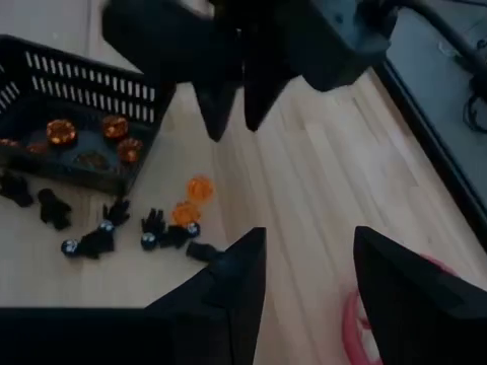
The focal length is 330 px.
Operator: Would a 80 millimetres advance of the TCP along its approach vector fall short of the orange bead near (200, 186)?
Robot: yes
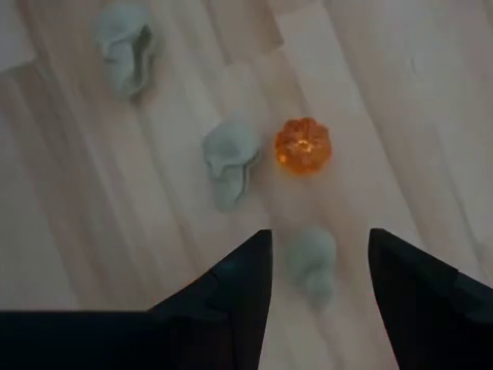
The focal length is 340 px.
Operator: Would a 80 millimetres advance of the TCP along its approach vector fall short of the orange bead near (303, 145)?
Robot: no
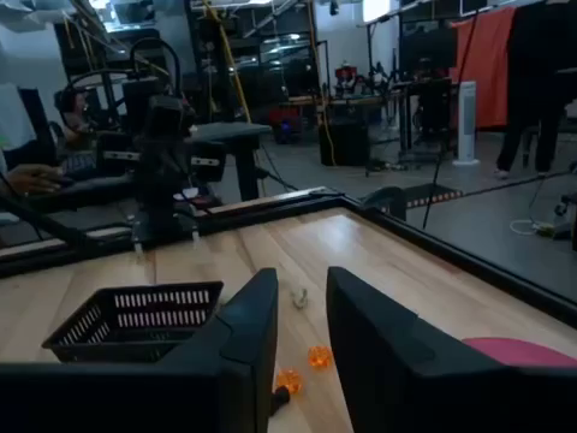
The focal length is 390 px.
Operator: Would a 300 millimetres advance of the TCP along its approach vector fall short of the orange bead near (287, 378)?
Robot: no
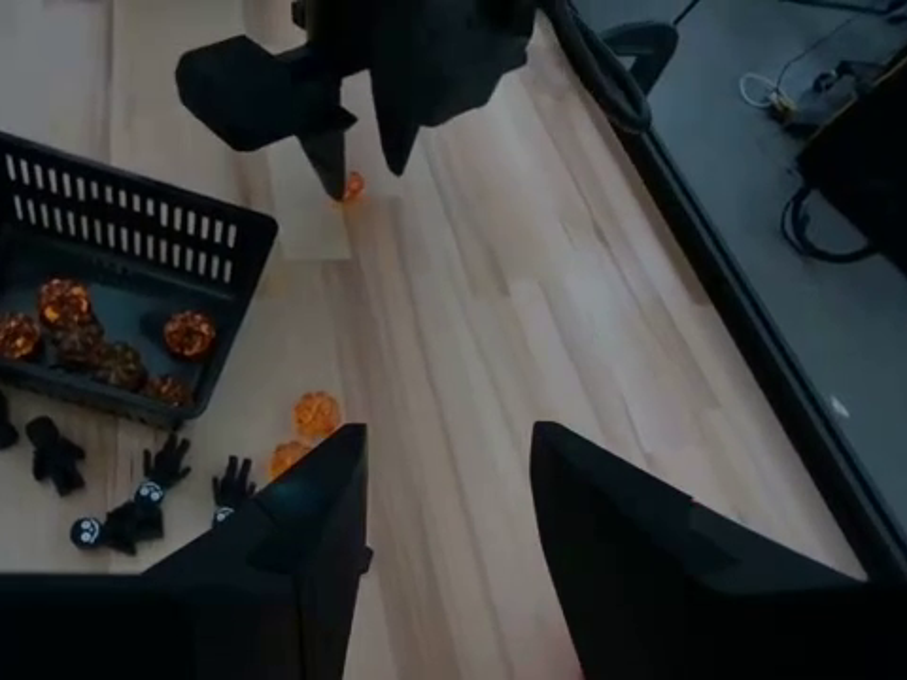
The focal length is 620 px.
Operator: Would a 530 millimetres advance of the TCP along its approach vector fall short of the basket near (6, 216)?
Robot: no
